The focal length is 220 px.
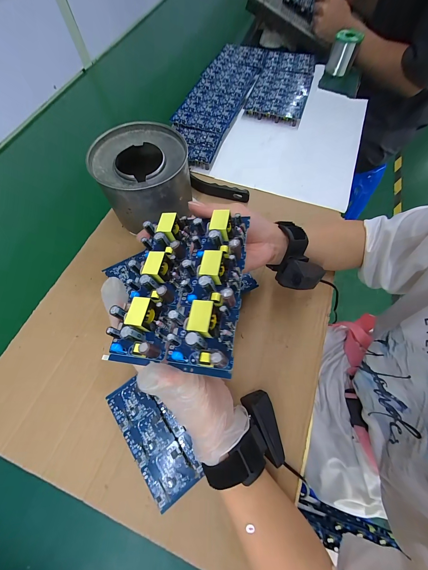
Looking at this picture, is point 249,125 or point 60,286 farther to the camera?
point 249,125

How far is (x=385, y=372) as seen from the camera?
30.0cm

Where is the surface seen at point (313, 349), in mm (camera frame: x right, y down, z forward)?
(140, 91, 310)

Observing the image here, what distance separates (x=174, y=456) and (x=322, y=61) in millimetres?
983

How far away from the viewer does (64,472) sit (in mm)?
256

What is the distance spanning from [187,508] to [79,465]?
13.3cm

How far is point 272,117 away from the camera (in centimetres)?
52.3

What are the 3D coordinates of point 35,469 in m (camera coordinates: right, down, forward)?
(-0.208, 0.215, 0.257)

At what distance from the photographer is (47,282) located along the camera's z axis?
475 millimetres

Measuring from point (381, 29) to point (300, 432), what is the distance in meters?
0.928

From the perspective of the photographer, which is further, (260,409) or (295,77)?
(295,77)

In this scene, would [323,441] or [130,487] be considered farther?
[323,441]

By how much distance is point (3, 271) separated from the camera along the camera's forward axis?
17.37 inches

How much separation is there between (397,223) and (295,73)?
0.561 m

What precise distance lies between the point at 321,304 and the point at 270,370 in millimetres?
128

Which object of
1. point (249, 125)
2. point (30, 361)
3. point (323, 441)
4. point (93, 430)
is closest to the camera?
point (93, 430)

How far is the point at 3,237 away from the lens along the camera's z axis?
1.389ft

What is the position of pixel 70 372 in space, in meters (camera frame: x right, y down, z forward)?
(-0.195, 0.119, 0.299)

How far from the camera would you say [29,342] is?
1.031 feet

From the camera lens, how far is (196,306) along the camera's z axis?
150mm

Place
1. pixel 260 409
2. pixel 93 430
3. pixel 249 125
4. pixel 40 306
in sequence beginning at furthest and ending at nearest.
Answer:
pixel 249 125, pixel 40 306, pixel 93 430, pixel 260 409

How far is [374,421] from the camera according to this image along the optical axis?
1.034ft

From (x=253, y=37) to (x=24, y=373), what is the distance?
1.170 metres
